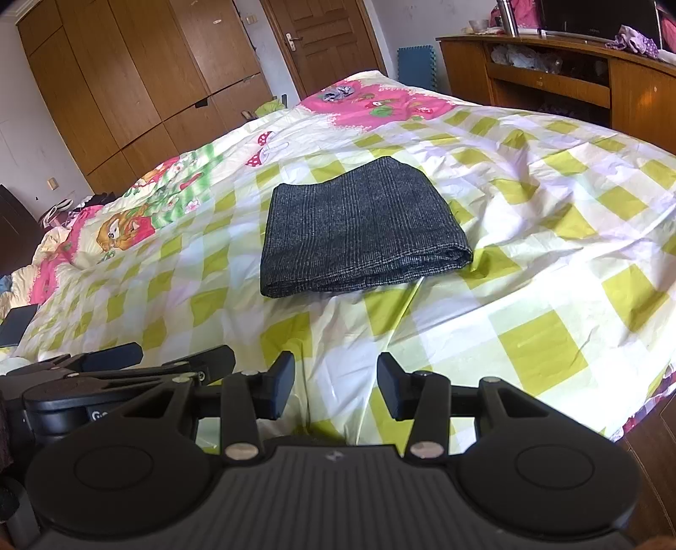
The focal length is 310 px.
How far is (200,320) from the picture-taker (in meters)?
0.361

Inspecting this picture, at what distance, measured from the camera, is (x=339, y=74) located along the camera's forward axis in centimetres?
240.1

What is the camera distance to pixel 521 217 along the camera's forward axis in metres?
0.305

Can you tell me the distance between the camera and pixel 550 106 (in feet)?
3.295

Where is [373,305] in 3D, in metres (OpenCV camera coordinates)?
(0.034, 0.019, 0.282)

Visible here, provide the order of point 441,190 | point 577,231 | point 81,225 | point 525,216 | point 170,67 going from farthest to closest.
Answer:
1. point 170,67
2. point 81,225
3. point 441,190
4. point 525,216
5. point 577,231

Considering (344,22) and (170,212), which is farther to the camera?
(344,22)

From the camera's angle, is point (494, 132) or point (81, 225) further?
point (81, 225)

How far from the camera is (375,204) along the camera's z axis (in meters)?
0.370

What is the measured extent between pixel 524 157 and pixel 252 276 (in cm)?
42.0

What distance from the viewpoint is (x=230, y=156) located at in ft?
2.688

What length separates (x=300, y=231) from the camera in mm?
373

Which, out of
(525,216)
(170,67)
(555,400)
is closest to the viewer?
(555,400)

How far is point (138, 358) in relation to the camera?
21.9 centimetres

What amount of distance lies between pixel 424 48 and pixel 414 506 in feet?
8.475

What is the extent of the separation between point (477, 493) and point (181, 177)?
3.901ft

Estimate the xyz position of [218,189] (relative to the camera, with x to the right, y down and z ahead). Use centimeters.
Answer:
(-27.6, -22.7, 69.2)

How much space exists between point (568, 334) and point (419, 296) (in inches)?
5.33

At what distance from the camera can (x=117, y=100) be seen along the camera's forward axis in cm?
161.7

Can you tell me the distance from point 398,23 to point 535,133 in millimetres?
2430

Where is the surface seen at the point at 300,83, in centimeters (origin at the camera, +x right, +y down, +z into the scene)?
(-30.8, -178.6, 238.5)

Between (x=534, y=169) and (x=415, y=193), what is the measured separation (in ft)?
0.582

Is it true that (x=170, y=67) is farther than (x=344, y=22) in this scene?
No
